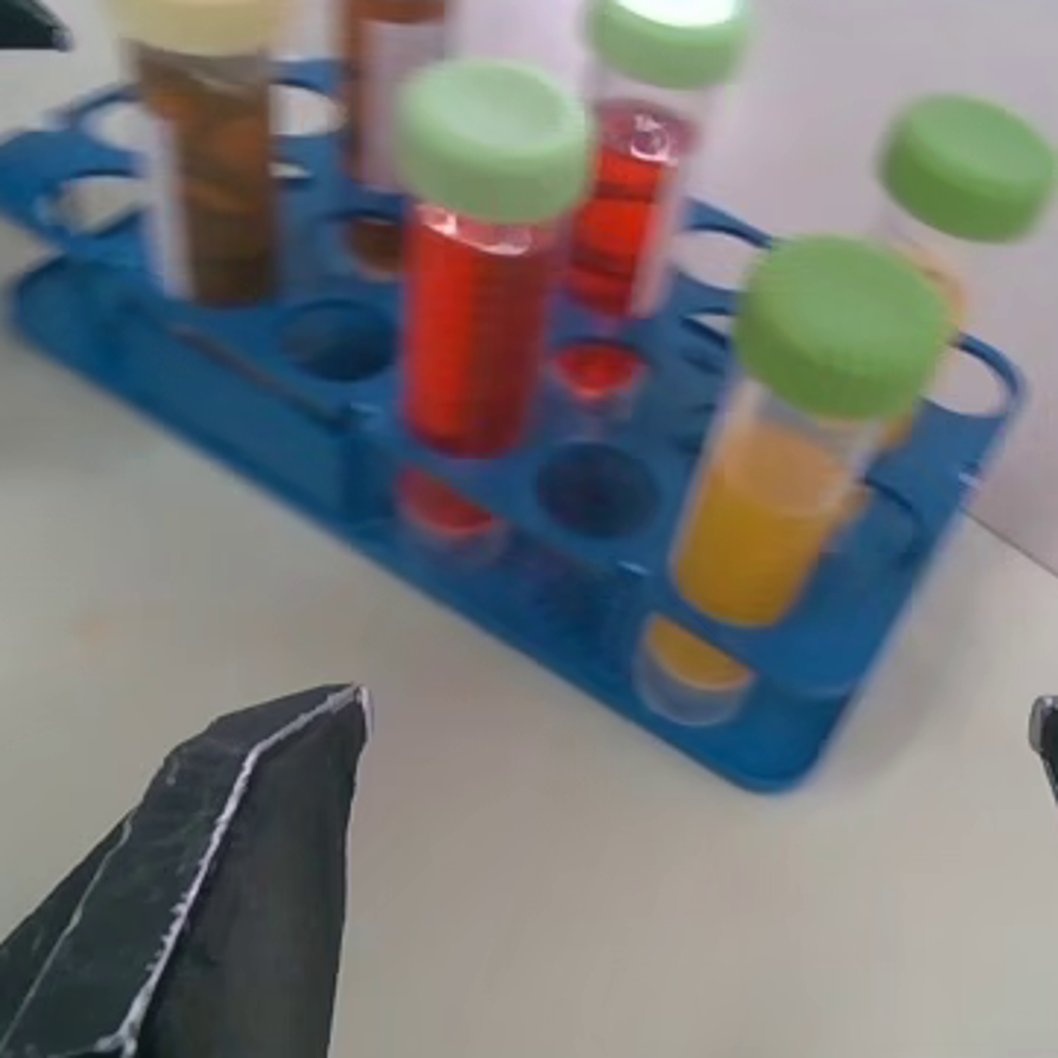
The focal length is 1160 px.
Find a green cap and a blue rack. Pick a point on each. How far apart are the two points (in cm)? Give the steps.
Green cap: at (492, 132), depth: about 19.6 cm
Blue rack: at (284, 387), depth: about 26.1 cm
Difference in the image plane: about 6.3 cm
Depth difference = 26.1 - 19.6 = 6.5 cm
Straight-line distance = sqrt(difference in the image plane^2 + depth difference^2) = sqrt(6.3^2 + 6.5^2) = 9.1 cm
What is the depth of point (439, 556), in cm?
27.8
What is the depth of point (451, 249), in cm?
21.1
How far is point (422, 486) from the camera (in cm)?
26.8
